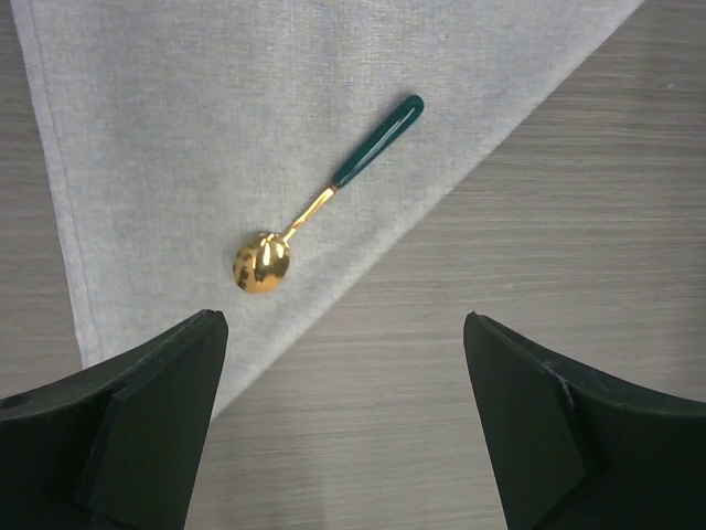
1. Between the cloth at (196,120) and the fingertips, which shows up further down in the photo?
The fingertips are further down in the photo.
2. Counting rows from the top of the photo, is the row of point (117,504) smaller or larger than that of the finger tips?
The row number is larger for point (117,504).
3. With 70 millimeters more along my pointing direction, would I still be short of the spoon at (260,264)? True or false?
True
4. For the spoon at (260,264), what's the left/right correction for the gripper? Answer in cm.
My estimate is 6.1 centimeters left.
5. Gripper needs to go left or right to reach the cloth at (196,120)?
My answer: left.
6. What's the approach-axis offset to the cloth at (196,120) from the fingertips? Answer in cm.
Estimated 18.4 centimeters.
